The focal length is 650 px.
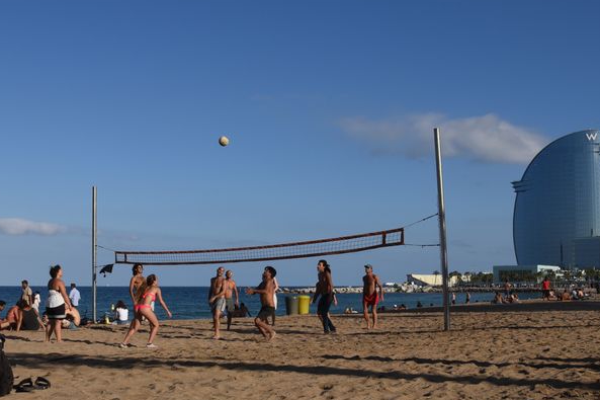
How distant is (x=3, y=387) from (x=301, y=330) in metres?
10.2

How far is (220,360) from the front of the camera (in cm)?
893

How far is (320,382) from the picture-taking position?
675cm

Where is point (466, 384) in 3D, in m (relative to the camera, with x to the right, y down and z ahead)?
(1.67, 1.86, 6.56)

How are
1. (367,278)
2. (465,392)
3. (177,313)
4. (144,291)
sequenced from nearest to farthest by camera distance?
1. (465,392)
2. (144,291)
3. (367,278)
4. (177,313)

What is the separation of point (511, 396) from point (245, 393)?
2421mm

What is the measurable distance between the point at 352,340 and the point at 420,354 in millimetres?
3024

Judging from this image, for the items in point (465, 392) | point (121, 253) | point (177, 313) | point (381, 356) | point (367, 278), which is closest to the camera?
point (465, 392)

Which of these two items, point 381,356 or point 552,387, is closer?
point 552,387

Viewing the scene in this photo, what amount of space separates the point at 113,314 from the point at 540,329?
12.6m

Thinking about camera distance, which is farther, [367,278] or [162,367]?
[367,278]

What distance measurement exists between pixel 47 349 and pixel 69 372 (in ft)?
10.6

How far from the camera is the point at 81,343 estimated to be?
11807 mm

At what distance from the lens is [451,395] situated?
19.4ft

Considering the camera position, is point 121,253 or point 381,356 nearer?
point 381,356

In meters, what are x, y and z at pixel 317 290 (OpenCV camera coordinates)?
(0.37, 2.00, 14.31)

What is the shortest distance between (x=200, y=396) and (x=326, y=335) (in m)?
7.92

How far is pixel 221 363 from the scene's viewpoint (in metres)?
8.55

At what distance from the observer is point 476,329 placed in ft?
47.0

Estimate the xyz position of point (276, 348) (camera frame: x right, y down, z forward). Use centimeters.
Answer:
(-39, 248, 1065)

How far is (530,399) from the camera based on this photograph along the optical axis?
5.68 m

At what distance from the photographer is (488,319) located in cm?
1838

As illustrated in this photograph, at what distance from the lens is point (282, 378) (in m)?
7.09
